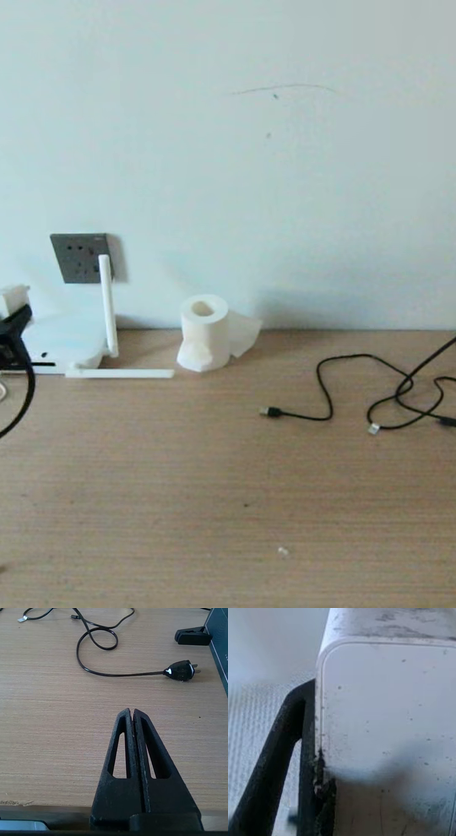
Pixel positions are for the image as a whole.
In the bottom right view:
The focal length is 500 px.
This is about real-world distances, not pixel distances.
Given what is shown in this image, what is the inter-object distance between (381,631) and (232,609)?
225 mm

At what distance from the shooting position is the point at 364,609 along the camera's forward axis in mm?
98

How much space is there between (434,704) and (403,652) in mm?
12

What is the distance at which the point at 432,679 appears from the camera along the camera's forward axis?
0.087 m

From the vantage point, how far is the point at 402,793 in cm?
9.9

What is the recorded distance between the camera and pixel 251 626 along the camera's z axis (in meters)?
0.303

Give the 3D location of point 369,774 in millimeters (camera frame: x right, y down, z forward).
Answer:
(5, 10, 97)

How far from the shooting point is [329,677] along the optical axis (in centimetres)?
8.8

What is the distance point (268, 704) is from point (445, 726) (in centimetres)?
22.7

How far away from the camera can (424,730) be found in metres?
0.092

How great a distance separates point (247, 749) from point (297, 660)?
0.239 feet

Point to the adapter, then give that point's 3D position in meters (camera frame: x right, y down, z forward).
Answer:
(396,744), at (0.010, 0.004, 0.093)

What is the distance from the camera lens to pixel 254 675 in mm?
326

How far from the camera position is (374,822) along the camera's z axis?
4.02 inches

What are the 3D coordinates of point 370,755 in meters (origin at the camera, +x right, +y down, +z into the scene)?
(0.005, 0.006, 0.095)

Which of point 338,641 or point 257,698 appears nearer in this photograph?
point 338,641
